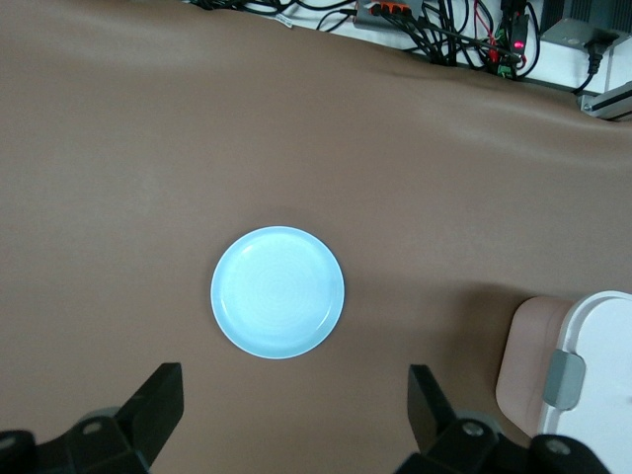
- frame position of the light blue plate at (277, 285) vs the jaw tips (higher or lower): higher
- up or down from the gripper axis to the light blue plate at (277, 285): down
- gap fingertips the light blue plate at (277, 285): 387 millimetres
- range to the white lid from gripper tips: 443 millimetres
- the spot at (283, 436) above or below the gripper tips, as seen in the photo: below
